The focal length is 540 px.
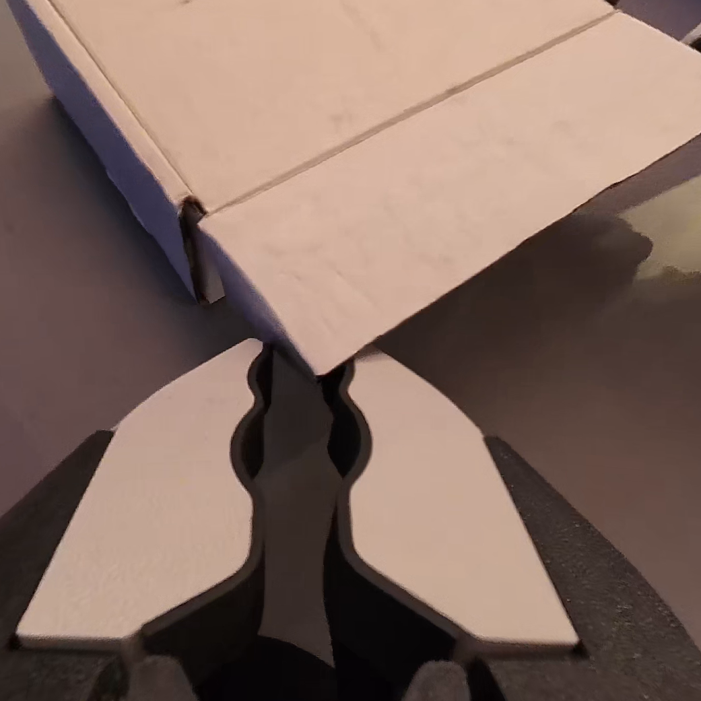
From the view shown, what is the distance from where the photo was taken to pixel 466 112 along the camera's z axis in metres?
0.149

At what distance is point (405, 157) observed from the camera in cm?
14.0

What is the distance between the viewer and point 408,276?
0.411 feet

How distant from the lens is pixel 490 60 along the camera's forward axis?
0.158m

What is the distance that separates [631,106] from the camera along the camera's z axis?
15.7 cm

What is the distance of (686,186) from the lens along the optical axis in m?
0.236

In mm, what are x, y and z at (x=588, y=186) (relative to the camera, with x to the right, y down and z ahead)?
(58, -40, 143)

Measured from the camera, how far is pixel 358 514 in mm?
79

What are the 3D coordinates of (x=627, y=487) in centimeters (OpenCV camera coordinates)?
(8.9, 4.6, 18.4)

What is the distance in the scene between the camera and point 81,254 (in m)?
0.175

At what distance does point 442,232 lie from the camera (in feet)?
0.432

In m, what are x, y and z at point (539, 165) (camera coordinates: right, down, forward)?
(0.046, -0.046, 0.144)
